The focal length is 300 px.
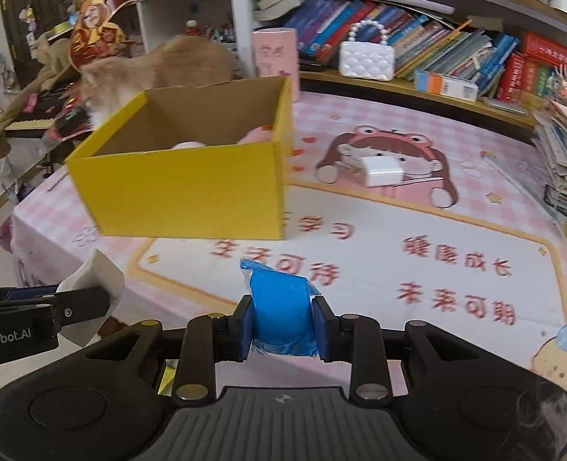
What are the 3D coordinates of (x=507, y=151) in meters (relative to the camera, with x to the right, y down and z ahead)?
(0.447, -0.156, 0.475)

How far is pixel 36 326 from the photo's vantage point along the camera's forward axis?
9.2 cm

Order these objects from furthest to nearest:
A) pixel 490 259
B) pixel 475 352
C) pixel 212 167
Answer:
1. pixel 490 259
2. pixel 212 167
3. pixel 475 352

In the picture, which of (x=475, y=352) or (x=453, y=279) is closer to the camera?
(x=475, y=352)

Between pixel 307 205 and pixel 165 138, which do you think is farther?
pixel 165 138

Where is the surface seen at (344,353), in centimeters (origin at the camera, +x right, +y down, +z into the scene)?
(2.0, 4.1, 9.5)

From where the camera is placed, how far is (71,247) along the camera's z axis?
33.8 centimetres

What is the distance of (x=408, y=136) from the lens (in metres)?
0.500

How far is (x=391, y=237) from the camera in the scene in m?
0.327

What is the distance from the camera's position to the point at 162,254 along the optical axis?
32.5 centimetres

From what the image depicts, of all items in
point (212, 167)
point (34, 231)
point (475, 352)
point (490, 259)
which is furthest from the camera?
point (34, 231)

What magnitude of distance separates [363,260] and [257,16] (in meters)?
0.655

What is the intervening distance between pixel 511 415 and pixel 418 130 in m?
0.571

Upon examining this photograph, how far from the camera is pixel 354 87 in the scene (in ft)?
2.151

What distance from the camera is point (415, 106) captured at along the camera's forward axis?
24.36 inches

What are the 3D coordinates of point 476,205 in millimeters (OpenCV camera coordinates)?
(266, -34, 361)

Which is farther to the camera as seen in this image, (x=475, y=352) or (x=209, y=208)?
(x=209, y=208)

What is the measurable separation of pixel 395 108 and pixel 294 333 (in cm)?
61.6

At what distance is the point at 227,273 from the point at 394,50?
0.628 m

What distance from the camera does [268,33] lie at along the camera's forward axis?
1.675ft

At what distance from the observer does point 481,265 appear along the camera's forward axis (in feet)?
0.951

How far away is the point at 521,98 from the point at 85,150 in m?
0.912

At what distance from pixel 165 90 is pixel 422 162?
417 millimetres
